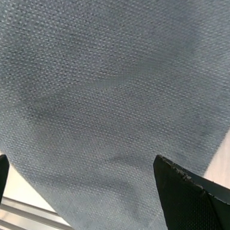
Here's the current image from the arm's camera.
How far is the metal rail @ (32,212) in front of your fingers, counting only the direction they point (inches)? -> 1.8
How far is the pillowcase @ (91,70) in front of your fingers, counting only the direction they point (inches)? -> 2.7
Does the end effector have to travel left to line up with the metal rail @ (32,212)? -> yep
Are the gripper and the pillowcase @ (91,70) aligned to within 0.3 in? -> nope
